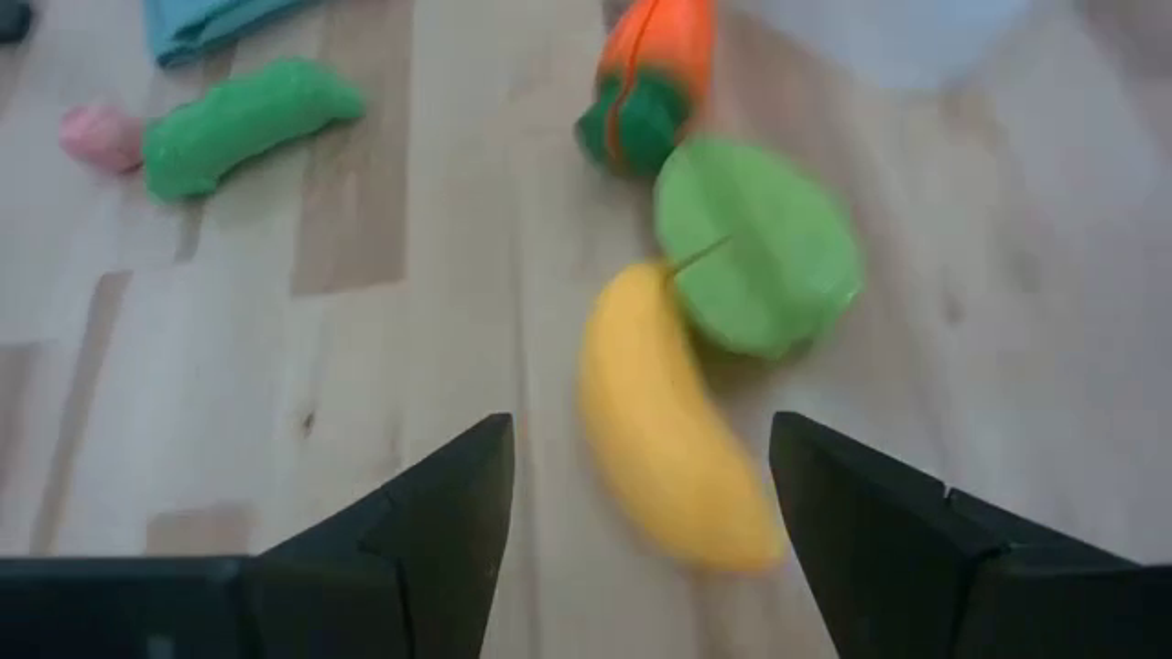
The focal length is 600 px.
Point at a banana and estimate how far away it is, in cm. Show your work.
Position in the image: (669, 440)
Endpoints: (597, 466), (718, 409)
Size in pixels = √((718 - 597)² + (466 - 409)²) = 134 px
Actual size ≈ 3.7 cm
Distance = focal length · actual size / size in pixels = 600 · 3.7 / 134 = 16.6 cm
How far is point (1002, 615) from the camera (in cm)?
5.4
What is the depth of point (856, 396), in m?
0.181
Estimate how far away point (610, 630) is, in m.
0.166
